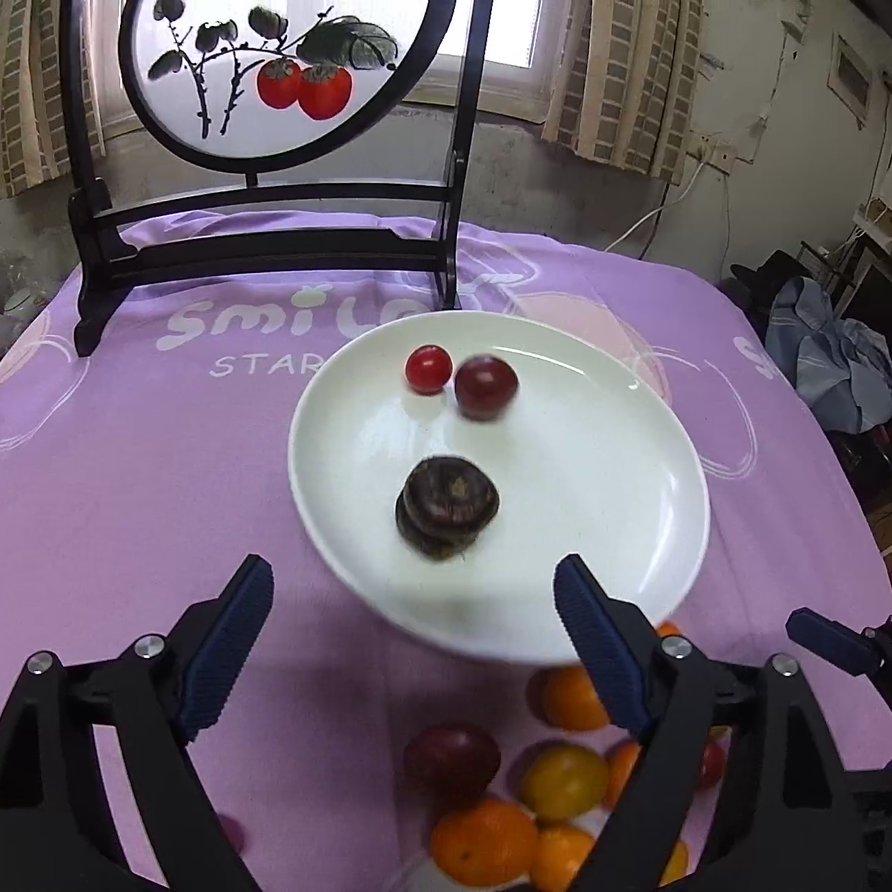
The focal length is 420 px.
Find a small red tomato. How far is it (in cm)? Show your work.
Location: (428, 368)
Edge pixels: (413, 390), (443, 348)
Apparent size = √((443 - 413)² + (390 - 348)²) = 52 px
Real size ≈ 3.4 cm
Distance = focal length × real size / apparent size = 420 × 3.4 / 52 = 27.5 cm
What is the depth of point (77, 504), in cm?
20.6
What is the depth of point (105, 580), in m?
0.183
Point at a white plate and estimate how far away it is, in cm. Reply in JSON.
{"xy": [611, 494], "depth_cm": 24.7}
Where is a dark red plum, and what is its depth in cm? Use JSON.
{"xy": [485, 387], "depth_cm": 25.4}
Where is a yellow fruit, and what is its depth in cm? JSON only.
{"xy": [562, 782], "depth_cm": 12.4}
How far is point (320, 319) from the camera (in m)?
0.331
